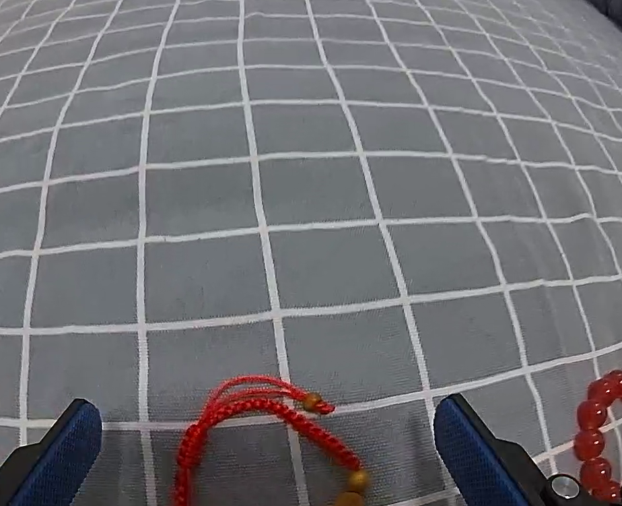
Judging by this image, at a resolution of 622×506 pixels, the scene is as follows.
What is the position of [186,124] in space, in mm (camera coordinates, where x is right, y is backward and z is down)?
(-58, -186, -63)

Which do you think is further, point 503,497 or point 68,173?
point 68,173

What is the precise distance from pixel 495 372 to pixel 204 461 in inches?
4.37

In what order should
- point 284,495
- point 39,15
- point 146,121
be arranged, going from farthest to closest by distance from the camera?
1. point 39,15
2. point 146,121
3. point 284,495

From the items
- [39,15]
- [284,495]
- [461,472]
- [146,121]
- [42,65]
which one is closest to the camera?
[461,472]

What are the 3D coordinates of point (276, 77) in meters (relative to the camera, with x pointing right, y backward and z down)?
(-0.017, -0.212, -0.096)

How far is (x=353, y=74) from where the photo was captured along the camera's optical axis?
22.3 cm

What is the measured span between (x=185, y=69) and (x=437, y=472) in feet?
0.751

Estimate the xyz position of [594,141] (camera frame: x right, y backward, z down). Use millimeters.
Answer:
(203, -237, -83)

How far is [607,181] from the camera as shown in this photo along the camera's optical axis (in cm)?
21.8

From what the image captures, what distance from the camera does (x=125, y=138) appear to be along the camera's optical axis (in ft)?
0.585

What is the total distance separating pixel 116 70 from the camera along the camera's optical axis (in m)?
0.209

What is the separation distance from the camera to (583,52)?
32.3 centimetres

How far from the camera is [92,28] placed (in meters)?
0.238

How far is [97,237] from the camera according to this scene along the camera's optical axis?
5.99 inches

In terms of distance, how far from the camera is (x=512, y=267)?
17.0 cm

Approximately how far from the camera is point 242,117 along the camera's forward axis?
192 millimetres

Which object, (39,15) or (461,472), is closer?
(461,472)

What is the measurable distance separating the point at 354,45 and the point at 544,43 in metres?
0.214

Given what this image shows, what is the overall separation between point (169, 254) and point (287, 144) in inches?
2.92

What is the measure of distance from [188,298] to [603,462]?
183mm

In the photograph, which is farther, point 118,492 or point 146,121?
point 146,121

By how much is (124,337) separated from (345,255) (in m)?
0.088
